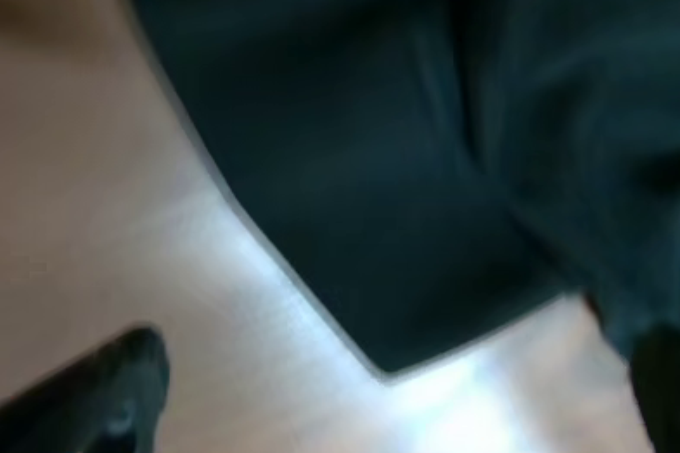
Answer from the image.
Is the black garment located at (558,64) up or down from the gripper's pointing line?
Up
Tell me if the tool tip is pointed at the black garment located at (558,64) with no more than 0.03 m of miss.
No
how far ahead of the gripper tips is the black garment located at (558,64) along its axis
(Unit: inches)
3.5 in
